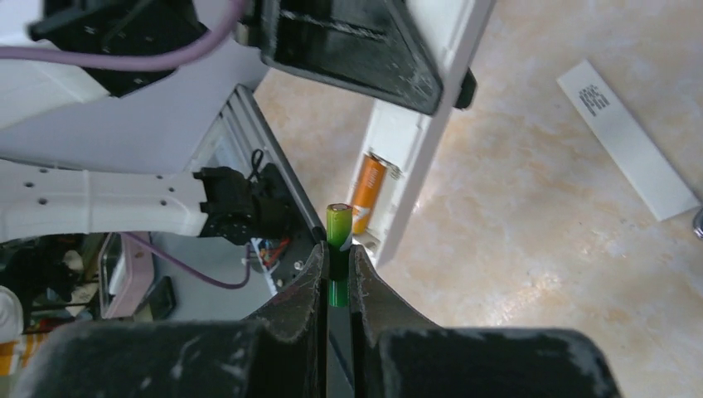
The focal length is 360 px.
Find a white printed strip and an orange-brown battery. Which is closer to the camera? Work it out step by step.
White printed strip: pixel (662, 190), depth ≈ 27.7 cm
Orange-brown battery: pixel (372, 173), depth ≈ 17.4 cm
Depths: 17.4 < 27.7
Closer: orange-brown battery
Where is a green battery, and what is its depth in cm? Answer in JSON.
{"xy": [337, 211], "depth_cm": 13.4}
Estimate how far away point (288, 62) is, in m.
0.164
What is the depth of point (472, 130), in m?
0.384
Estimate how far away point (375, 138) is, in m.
0.168
